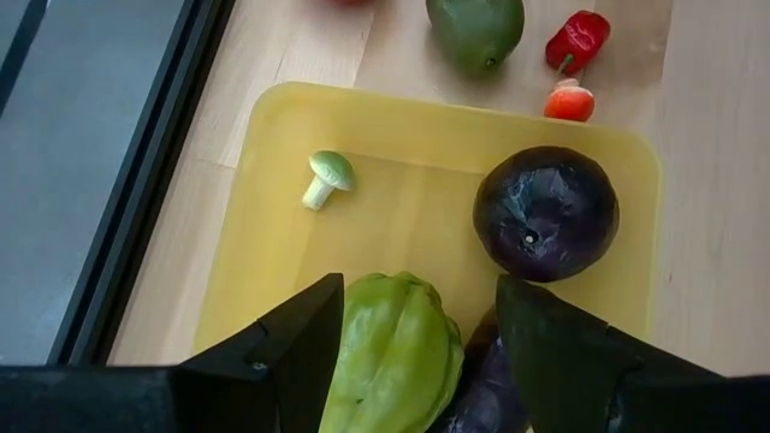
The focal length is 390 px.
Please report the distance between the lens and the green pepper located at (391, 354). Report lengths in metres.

The depth is 0.169 m.

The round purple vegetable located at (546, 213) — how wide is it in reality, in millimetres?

I'd put it at 65 mm.

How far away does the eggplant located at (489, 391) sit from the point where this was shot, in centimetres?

Close to 18.2 cm.

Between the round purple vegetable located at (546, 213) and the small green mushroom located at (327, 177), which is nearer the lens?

The round purple vegetable is closer.

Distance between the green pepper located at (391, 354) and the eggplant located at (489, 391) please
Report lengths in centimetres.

Approximately 5.3 cm.

